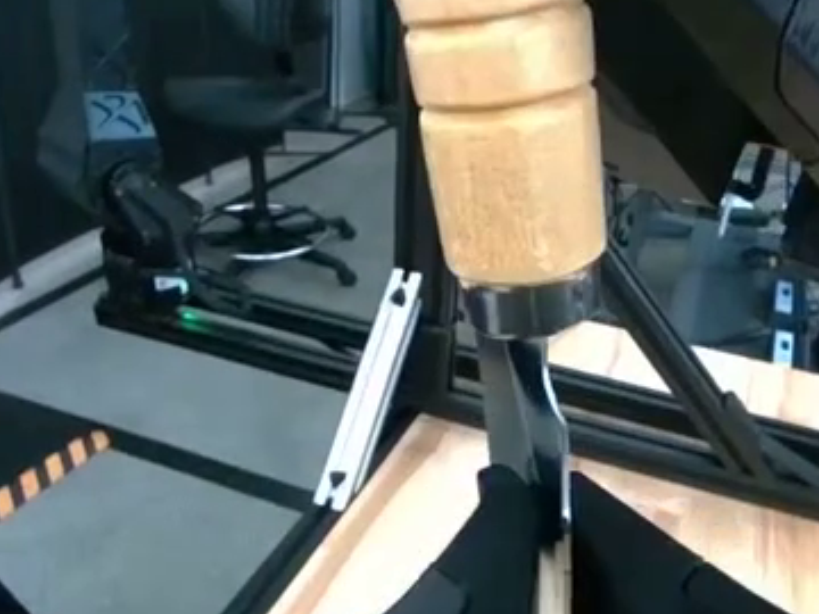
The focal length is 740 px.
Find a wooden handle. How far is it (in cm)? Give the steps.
Location: (499, 39)
Endpoints: (423, 135), (596, 122)
Apparent size = √((596 - 423)² + (135 - 122)²) = 173 px
Actual size ≈ 1.9 cm
Depth = focal length · actual size / apparent size = 740 · 1.9 / 173 = 8.1 cm
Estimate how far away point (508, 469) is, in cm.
10.3
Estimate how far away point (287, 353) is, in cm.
54.6
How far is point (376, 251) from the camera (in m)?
2.774
